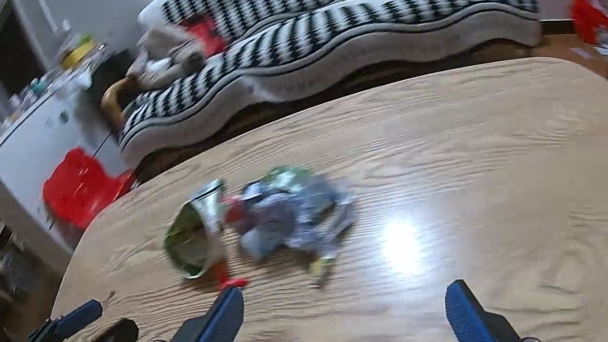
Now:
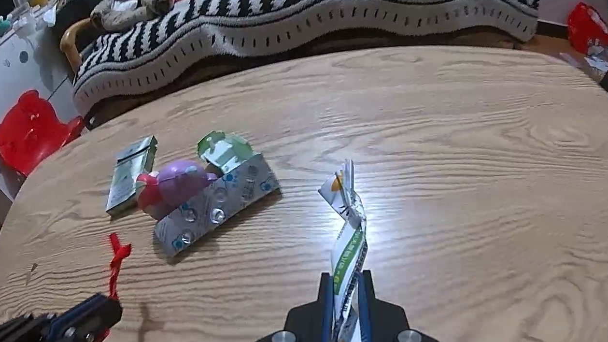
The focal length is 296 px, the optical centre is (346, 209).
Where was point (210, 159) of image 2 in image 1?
[278, 187]
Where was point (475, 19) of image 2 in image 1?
[483, 34]
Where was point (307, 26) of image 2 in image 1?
[334, 67]
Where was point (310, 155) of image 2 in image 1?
[358, 175]
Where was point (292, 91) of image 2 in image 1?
[335, 126]
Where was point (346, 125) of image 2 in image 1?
[383, 148]
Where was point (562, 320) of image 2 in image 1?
[577, 270]
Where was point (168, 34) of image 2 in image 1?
[207, 88]
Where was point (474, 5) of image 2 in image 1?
[479, 22]
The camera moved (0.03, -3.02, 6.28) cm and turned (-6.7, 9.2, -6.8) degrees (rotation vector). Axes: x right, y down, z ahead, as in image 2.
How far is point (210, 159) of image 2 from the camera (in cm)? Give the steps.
Match in image 1: (278, 187)
Lens distortion: too large to triangulate
Depth ≈ 24.5 cm
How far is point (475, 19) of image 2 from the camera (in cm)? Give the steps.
Match in image 1: (483, 34)
Lens distortion: too large to triangulate
Depth ≈ 68.3 cm
